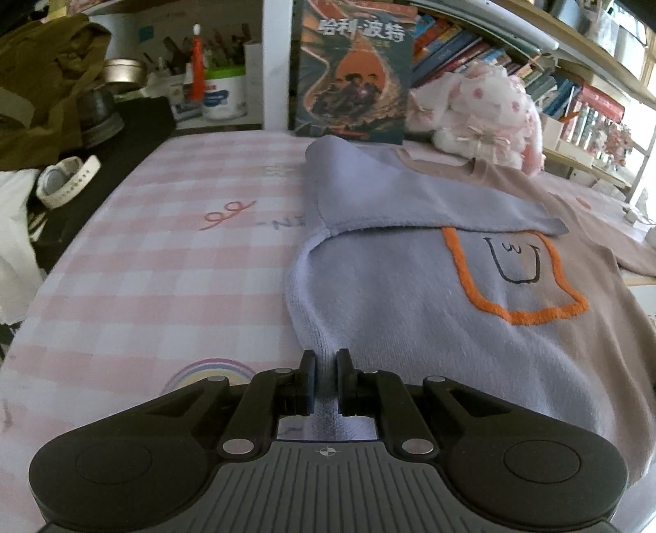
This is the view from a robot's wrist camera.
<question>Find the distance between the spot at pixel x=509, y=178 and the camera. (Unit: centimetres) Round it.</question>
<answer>37 centimetres</answer>
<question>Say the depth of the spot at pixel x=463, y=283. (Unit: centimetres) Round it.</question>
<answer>22 centimetres</answer>
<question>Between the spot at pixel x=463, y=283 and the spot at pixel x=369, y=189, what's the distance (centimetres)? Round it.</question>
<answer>13 centimetres</answer>
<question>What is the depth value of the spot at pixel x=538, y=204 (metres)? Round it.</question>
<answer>0.32 metres</answer>
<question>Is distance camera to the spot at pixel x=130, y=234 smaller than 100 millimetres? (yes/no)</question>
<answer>No</answer>
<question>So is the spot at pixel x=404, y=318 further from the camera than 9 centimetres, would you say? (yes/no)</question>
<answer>Yes</answer>
